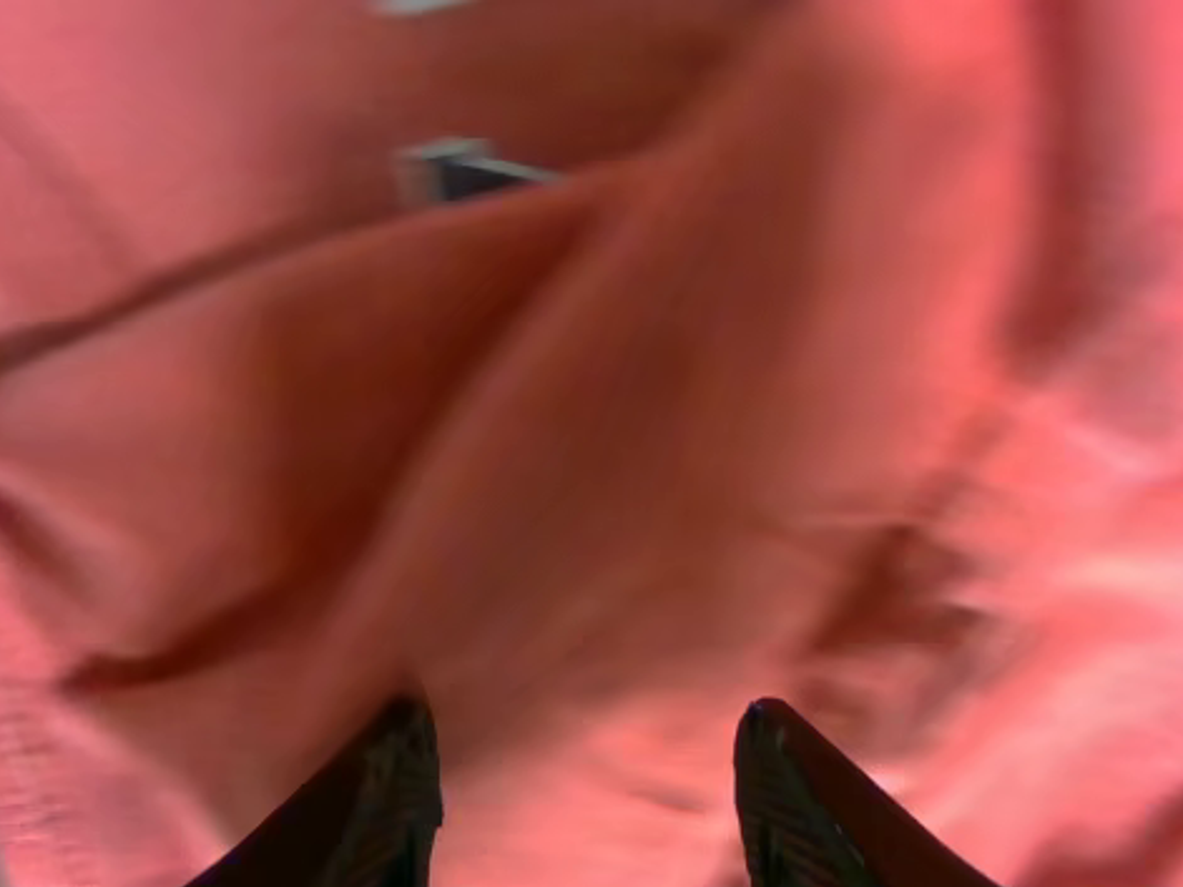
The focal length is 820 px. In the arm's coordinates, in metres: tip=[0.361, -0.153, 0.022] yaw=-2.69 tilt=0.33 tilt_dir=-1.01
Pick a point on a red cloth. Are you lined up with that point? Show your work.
Red cloth: at (842, 413)
Where the gripper would land: (590, 659)
Error right in the picture ≈ 0.036 m
Error up in the picture ≈ 0.037 m
Picture right, in the arm's axes = (cos(yaw), sin(yaw)) = (cos(-2.69), sin(-2.69)) = (-0.900, -0.436)
Picture up, in the arm's axes = (-sin(yaw), cos(yaw)) = (0.436, -0.900)
Move = error right × picture right + error up × picture up = 0.036 × (-0.900, -0.436) + 0.037 × (0.436, -0.900) = (-0.016, -0.049) m
Target = tip + move = (0.361, -0.153) + (-0.016, -0.049) = (0.345, -0.202) m
Length of the move = √((-0.016)² + (-0.049)²) = 0.052 m
Lined up (within 0.02 m)? 0.052 ≥ 0.02, so no
